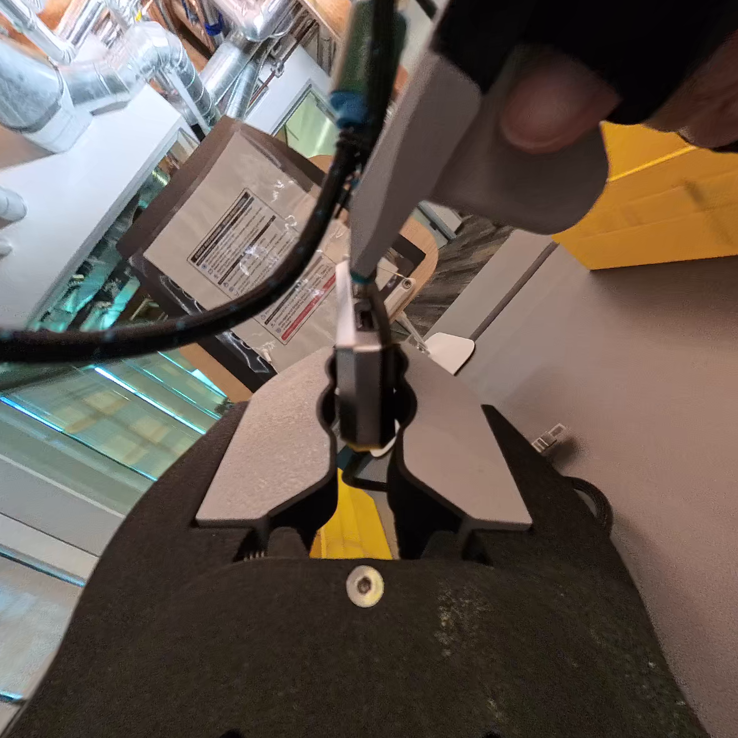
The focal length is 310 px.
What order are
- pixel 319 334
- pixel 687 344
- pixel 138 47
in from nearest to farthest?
pixel 687 344, pixel 319 334, pixel 138 47

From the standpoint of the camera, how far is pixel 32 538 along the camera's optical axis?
7.962ft

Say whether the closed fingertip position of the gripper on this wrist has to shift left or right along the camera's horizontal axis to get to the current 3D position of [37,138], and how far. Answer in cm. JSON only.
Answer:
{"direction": "left", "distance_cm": 208.7}

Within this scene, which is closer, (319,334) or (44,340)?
(44,340)

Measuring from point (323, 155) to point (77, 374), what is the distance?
567.8 cm

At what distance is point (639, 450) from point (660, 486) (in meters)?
0.026

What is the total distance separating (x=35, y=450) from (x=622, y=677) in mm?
3993

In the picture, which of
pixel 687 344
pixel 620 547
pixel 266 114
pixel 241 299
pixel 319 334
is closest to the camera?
pixel 241 299

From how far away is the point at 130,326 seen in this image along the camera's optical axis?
0.069 meters

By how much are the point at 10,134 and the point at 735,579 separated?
359.9 centimetres

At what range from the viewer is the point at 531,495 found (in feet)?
0.223

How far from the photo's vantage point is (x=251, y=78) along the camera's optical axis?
2.918m

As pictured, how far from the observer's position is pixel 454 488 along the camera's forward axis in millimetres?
69

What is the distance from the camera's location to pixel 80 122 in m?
2.060

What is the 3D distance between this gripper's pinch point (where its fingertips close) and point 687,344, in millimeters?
240

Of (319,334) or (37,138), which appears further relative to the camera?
(37,138)

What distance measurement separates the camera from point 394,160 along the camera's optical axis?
7.5 cm

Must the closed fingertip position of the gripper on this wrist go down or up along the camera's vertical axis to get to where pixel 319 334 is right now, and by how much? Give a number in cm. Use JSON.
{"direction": "up", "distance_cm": 3.7}

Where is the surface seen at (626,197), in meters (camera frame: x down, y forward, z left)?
(-0.136, 0.246, -0.205)

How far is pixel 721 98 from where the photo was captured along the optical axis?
7.9cm

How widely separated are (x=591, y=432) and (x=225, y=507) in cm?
26.1

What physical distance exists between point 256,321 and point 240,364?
0.208 feet

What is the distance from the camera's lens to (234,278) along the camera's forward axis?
0.416 meters

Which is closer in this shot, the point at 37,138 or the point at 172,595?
the point at 172,595

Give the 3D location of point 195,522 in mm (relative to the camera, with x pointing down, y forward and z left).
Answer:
(31, 62, 35)

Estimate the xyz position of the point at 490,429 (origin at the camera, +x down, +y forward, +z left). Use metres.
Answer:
(0.017, 0.085, -0.033)

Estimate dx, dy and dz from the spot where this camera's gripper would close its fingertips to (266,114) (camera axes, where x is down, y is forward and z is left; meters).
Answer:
(-2.796, 3.266, 1.123)
